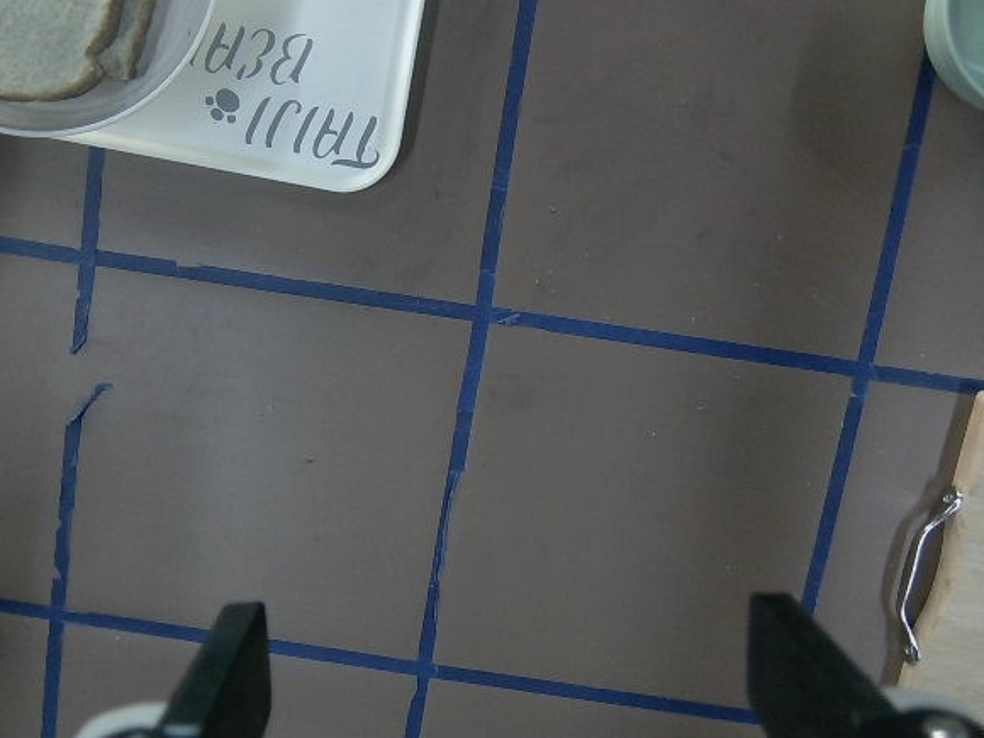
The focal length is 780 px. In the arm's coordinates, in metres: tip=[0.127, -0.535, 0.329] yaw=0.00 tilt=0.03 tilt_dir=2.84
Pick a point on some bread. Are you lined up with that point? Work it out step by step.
Bread: at (12, 17)
Where the gripper would land: (481, 379)
Gap right in the image ≈ -0.249 m
Gap up in the image ≈ 0.207 m
Image right, in the arm's axes = (cos(yaw), sin(yaw)) = (cos(0.00), sin(0.00)) = (1.000, 0.000)
Image up, in the arm's axes = (-sin(yaw), cos(yaw)) = (0.000, 1.000)
Move = gap right × image right + gap up × image up = -0.249 × (1.000, 0.000) + 0.207 × (0.000, 1.000) = (-0.249, 0.207) m
Target = tip + move = (0.127, -0.535) + (-0.249, 0.207) = (-0.122, -0.328) m
Length of the move = √((-0.249)² + 0.207²) = 0.324 m
Lined up (within 0.02 m)? 0.324 ≥ 0.02, so no
